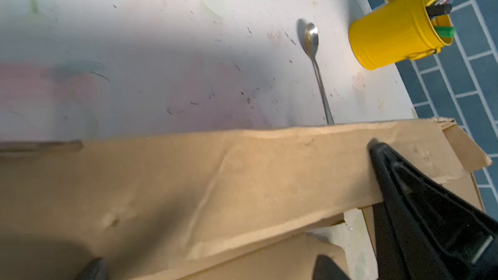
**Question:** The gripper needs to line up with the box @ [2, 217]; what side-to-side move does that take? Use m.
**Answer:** Left: 0.064 meters.

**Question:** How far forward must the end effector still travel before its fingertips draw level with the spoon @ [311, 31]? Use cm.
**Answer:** About 36.6 centimeters.

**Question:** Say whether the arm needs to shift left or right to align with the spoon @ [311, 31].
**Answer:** Right.

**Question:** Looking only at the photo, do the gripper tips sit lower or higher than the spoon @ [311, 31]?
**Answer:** Lower.

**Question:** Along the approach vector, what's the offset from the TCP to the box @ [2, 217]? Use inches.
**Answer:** About 0.2 inches.

